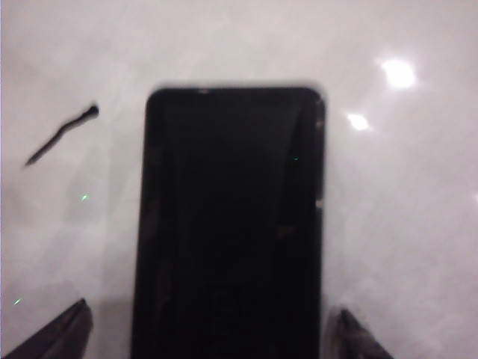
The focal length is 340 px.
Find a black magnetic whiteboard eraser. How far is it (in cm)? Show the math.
Location: (228, 225)
Endpoints: (139, 220), (322, 225)
Apparent span = √((322 - 139)² + (225 - 220)²) = 183 px
Actual span ≈ 6.0 cm
Depth = focal length · actual span / apparent span = 340 · 6.0 / 183 = 11.1 cm
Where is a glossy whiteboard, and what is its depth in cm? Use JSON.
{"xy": [403, 210], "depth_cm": 10.7}
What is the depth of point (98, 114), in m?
0.130
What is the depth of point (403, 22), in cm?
11.0
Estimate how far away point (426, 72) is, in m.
0.108
